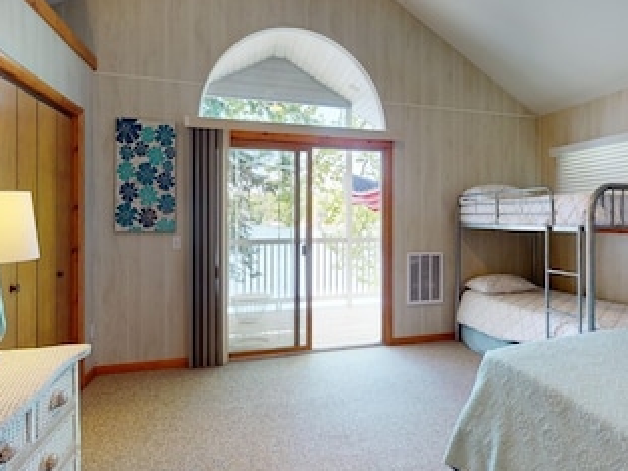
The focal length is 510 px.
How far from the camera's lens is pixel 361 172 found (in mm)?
7232

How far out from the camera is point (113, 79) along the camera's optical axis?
14.8 ft

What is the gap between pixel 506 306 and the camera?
421 centimetres

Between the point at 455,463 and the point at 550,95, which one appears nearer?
the point at 455,463

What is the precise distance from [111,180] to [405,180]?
2529 millimetres

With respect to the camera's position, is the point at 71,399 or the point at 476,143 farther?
the point at 476,143

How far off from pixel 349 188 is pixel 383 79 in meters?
2.39

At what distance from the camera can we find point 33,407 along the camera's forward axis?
6.02ft

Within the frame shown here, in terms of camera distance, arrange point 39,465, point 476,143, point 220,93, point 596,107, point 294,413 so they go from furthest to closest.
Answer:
point 220,93 > point 476,143 > point 596,107 > point 294,413 > point 39,465

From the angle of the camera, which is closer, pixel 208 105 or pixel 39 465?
pixel 39 465

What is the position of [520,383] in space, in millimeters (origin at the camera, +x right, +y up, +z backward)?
(768, -549, -1760)

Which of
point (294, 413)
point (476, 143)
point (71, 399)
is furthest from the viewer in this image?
point (476, 143)

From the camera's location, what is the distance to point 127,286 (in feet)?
14.9

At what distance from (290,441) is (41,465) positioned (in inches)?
51.0

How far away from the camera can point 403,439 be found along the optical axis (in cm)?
277

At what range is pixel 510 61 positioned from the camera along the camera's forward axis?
4.71 meters

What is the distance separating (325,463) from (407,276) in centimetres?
267

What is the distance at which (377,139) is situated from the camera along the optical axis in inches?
192

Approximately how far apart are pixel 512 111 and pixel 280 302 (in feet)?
10.2

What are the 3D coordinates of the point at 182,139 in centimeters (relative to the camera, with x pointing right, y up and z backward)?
(-104, 79, -461)

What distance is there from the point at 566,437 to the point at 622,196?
7.80ft

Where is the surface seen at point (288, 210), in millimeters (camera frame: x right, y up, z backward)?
(-183, 219, -4801)

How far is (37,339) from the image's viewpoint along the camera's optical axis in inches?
136
